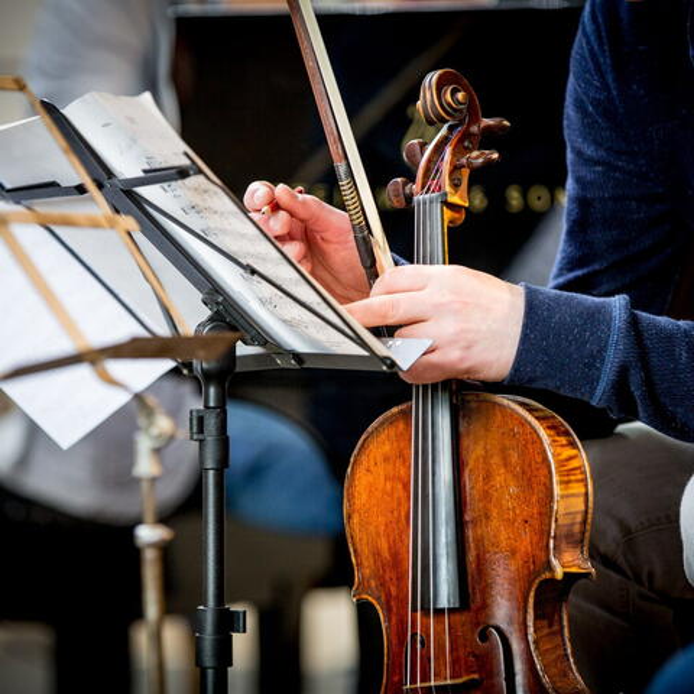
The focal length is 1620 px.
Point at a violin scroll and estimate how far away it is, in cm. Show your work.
Position in the image: (447, 145)
Edge pixels: (447, 224), (461, 75)
Size in pixels = √((461 − 447)² + (224 − 75)²) = 150 px
Physical size ≈ 11.0 cm
Depth = focal length × physical size / size in pixels = 1620 × 11.0 / 150 = 118.8 cm
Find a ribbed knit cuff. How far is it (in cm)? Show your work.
Position in the image: (566, 343)
Edge pixels: (554, 391), (577, 294)
Size in pixels = √((577 − 554)² + (391 − 294)²) = 100 px
Physical size ≈ 7.1 cm
Depth = focal length × physical size / size in pixels = 1620 × 7.1 / 100 = 115.0 cm
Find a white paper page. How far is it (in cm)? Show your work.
Position in the image: (213, 221)
Edge pixels: (88, 94), (337, 352)
Size in pixels = √((337 − 88)² + (352 − 94)²) = 359 px
Physical size ≈ 22.0 cm
Depth = focal length × physical size / size in pixels = 1620 × 22.0 / 359 = 99.3 cm
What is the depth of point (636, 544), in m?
1.35
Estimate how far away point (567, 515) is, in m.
1.12
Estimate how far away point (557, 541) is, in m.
1.12
